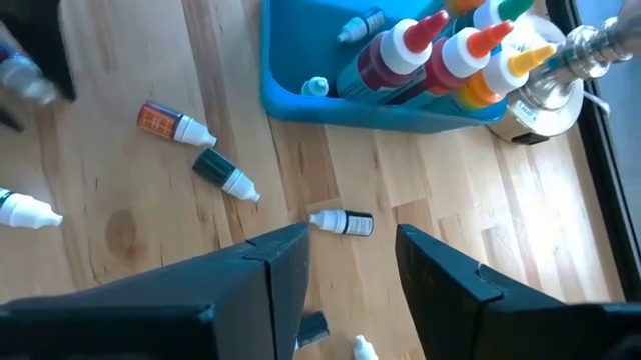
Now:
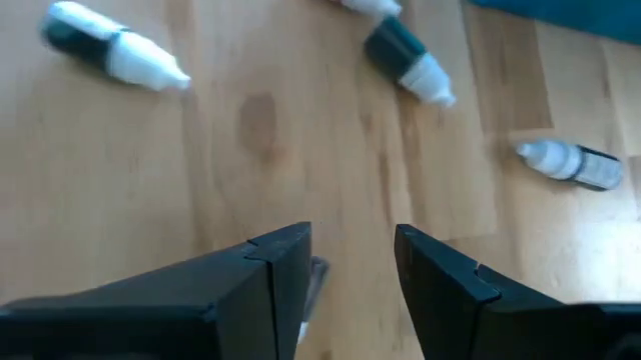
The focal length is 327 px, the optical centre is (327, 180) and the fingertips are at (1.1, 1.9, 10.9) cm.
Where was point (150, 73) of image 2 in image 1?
[30, 219]
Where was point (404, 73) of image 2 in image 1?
[224, 183]
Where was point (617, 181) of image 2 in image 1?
[371, 230]
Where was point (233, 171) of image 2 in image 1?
[107, 266]
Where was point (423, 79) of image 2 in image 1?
[236, 186]
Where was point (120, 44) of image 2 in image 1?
[6, 204]
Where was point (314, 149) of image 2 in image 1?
[166, 242]
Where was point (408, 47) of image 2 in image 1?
[222, 168]
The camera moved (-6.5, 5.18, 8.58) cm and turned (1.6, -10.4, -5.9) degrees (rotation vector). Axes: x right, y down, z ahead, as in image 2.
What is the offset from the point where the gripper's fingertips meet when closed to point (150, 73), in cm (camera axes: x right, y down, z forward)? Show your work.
Match in image 1: (30, 219)
Lens distortion: small
With the camera's turn undone = (30, 219) rotated by (-1.6, 10.4, 5.9) degrees = (121, 199)
Shift in y = 199 − 73 = 126 px
Pixels from centre = 199 − 180 = 19 px
Depth = (focal length × move down − pixels from centre × move ahead) / shift = (327 × 5.18 − 19 × 8.58) / 126 = (1693.86 − 163.02) / 126 = 1530.84 / 126 = 12.1 cm
Right of the camera = (x − centre x) × depth / focal length = (150 − 327) × 12.1 / 327 = -6.5 cm
Down from the camera = (y − centre y) × depth / focal length = (73 − 180) × 12.1 / 327 = -4.0 cm
Offset = (right, down, depth) − fingertips = (-6.5, -4.0, 12.1) − (1.1, 1.9, 10.9) = (-7.6, -5.9, 1.2) cm
Would the fingertips close on that exact spot? no
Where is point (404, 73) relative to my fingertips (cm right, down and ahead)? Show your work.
Match in image 1: (224, 183)
Lens distortion: small
With the camera's turn undone = (224, 183) rotated by (-1.6, 10.4, 5.9) degrees = (286, 185)
Shift in x = 286 − 404 = -118 px
Pixels from centre = 286 − 327 = -41 px
Depth = (focal length × move right − pixels from centre × move ahead) / shift = (327 × (-6.5) − (-41) × 8.58) / (-118) = (-2125.5 − (-351.78)) / (-118) = -1773.72 / (-118) = 15.0 cm
Right of the camera = (x − centre x) × depth / focal length = (404 − 327) × 15.0 / 327 = 3.5 cm
Down from the camera = (y − centre y) × depth / focal length = (73 − 180) × 15.0 / 327 = -4.9 cm
Offset = (right, down, depth) − fingertips = (3.5, -4.9, 15.0) − (1.1, 1.9, 10.9) = (2.4, -6.8, 4.1) cm
Would the fingertips close on that exact spot? no
